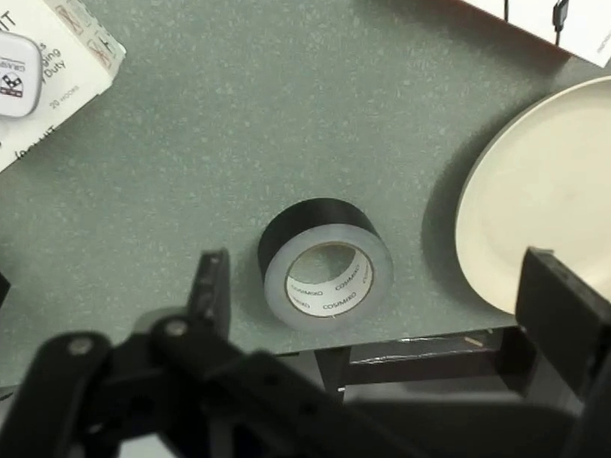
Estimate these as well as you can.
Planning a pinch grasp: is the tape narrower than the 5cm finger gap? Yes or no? No.
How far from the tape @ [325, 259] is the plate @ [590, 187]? 26.8cm
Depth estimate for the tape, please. Close to 54.3cm.
